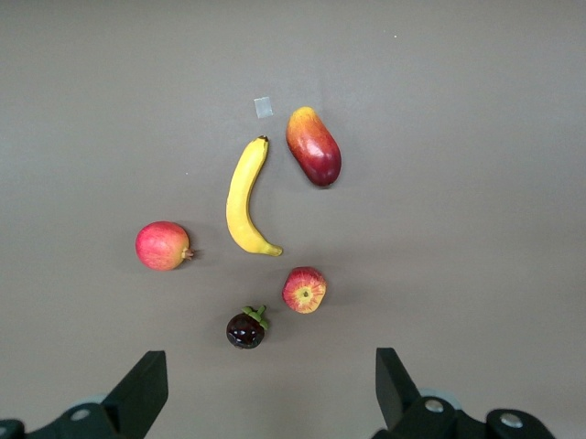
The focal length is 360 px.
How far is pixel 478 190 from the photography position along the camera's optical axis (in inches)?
22.47

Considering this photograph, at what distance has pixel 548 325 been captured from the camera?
603 mm

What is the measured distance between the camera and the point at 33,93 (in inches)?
21.97

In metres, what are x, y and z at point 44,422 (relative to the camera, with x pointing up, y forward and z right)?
(-0.366, 0.646, -0.460)

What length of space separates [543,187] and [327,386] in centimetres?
49.2

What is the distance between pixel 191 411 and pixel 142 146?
18.61 inches

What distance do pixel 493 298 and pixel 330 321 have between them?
0.279 meters

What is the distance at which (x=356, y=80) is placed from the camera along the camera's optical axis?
1.801 ft

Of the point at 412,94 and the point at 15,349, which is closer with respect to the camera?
the point at 412,94

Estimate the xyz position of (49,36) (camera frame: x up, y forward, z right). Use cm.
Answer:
(29.0, 54.5, -38.1)

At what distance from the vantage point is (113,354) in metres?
0.624

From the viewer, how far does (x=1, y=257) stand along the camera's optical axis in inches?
23.60

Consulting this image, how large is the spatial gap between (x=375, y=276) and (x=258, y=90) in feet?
1.172

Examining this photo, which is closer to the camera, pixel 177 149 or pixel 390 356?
pixel 390 356

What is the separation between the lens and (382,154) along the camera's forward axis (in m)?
0.565

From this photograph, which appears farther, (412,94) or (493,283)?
(493,283)

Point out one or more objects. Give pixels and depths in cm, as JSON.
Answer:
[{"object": "banana", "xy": [243, 197], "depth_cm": 54.9}, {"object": "fruits", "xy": [244, 332], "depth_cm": 55.8}, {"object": "apple", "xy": [305, 290], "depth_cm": 53.6}]

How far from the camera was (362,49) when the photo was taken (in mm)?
542
